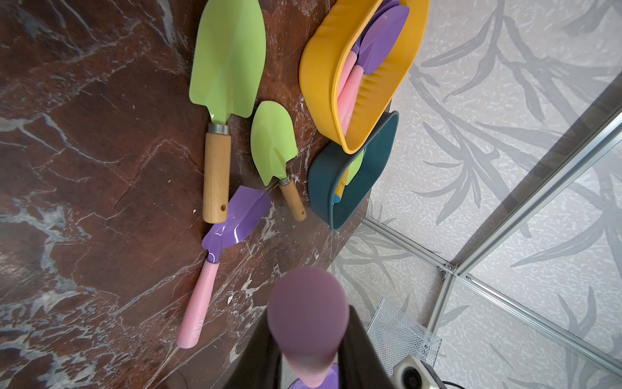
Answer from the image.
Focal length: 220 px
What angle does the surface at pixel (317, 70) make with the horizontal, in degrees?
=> 80°
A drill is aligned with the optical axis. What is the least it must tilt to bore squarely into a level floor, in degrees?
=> 64°
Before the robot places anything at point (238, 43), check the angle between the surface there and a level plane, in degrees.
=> 4°
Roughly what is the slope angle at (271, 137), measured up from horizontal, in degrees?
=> 4°
